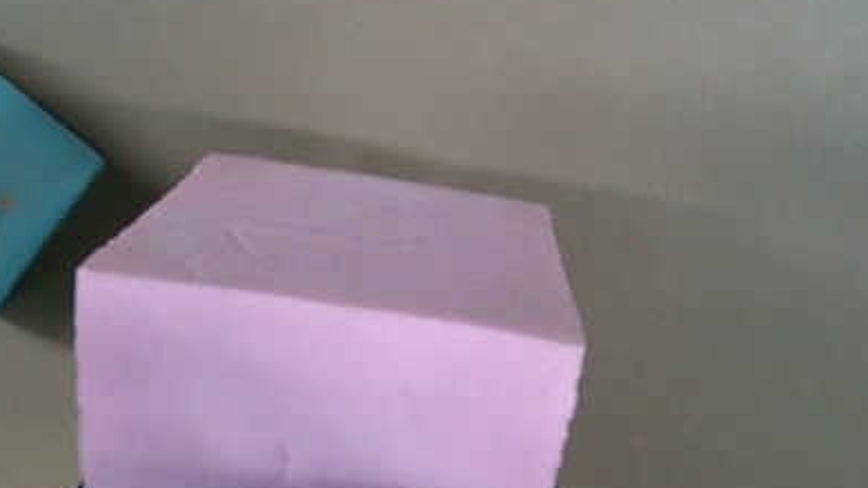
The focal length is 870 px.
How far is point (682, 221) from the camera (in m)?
0.224
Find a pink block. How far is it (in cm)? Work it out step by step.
Pixel: (332, 359)
Opposite edges: (79, 395), (558, 463)
Span in pixels = sqrt((558 - 79)^2 + (463 - 395)^2) = 484 px
Real span: about 6.1 cm
Depth = focal length * real span / span in pixels = 870 * 6.1 / 484 = 11.0 cm
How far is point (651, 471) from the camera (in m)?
0.239
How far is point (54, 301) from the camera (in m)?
0.239
